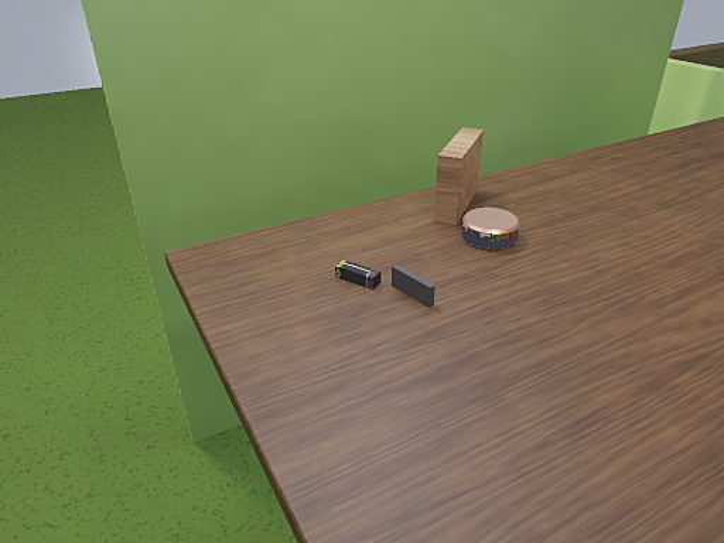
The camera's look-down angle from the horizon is 32 degrees.
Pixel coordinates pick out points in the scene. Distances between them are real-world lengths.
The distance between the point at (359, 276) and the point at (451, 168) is 24.2 cm.
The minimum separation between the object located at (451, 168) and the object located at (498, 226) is 2.0 cm.
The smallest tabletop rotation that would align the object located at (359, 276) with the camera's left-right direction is 32 degrees.
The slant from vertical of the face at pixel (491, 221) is 90 degrees.
